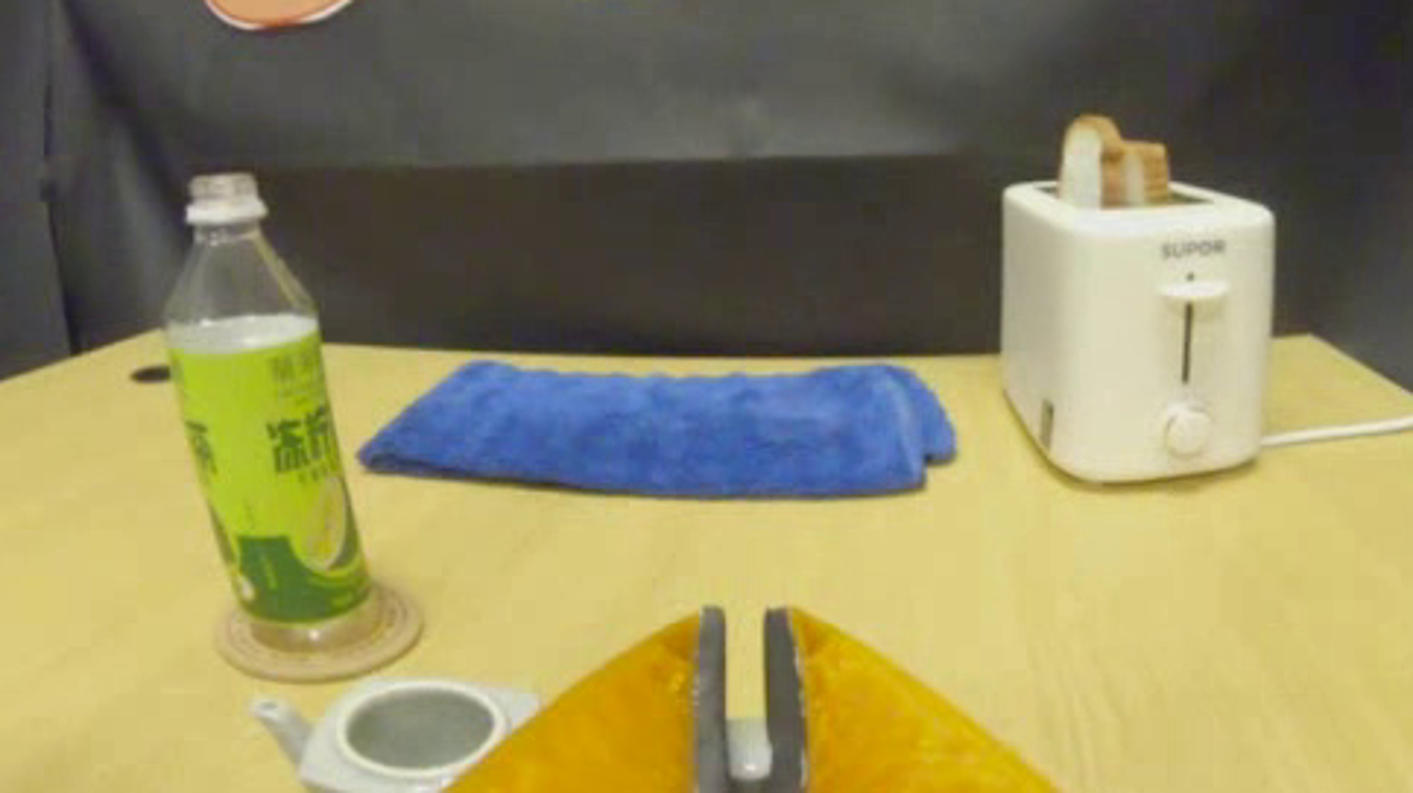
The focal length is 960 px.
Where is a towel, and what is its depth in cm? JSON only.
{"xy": [665, 428], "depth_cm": 61.5}
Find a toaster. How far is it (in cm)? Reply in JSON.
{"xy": [1136, 326], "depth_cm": 47.4}
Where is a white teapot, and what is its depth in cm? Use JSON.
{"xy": [396, 744], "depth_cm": 22.8}
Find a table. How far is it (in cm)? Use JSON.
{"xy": [1361, 706], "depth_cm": 25.0}
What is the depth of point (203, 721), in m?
0.286
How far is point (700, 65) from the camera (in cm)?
79.4
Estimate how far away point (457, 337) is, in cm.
92.9
